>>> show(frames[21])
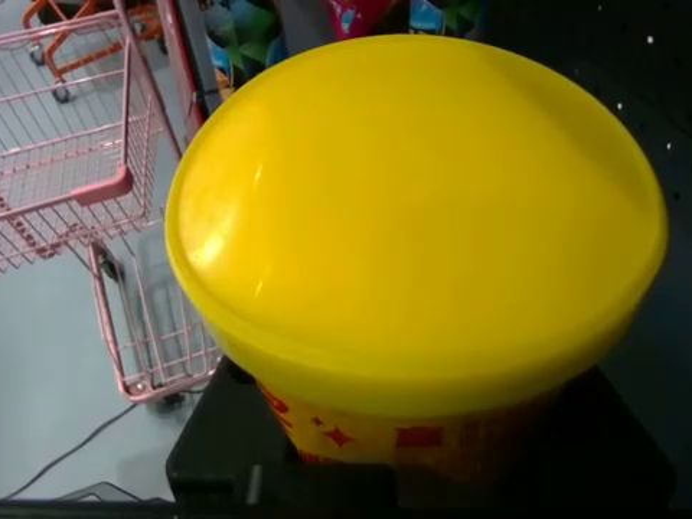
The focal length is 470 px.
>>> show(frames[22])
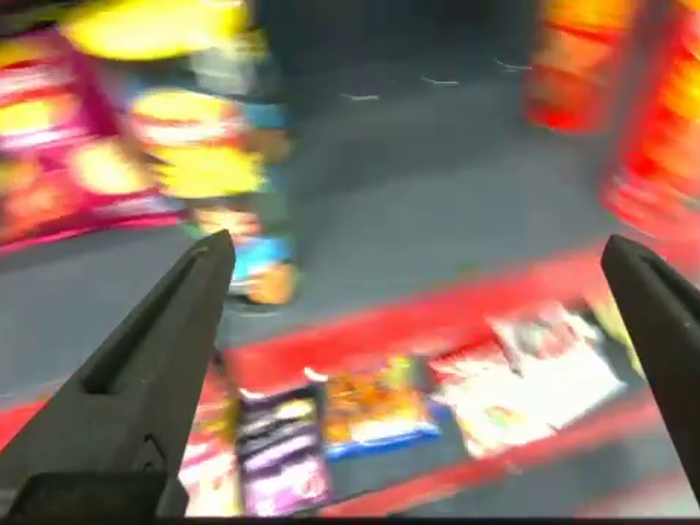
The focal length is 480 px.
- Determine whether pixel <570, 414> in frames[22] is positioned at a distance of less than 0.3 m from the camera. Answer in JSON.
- {"estimate": false}
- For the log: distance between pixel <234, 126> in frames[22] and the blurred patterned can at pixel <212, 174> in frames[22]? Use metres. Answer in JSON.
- {"estimate_m": 0.03}
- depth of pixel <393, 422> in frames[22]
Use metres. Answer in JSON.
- {"estimate_m": 0.68}
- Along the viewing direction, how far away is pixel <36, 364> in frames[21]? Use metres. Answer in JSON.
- {"estimate_m": 1.46}
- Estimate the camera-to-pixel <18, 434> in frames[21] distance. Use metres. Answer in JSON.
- {"estimate_m": 1.34}
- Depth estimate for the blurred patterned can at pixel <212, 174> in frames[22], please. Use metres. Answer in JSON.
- {"estimate_m": 0.27}
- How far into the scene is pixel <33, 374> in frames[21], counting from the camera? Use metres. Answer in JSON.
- {"estimate_m": 1.44}
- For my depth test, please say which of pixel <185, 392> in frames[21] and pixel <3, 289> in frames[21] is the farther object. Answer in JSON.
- {"estimate": "pixel <3, 289> in frames[21]"}
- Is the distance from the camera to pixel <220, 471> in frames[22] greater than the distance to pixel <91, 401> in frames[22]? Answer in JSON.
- {"estimate": true}
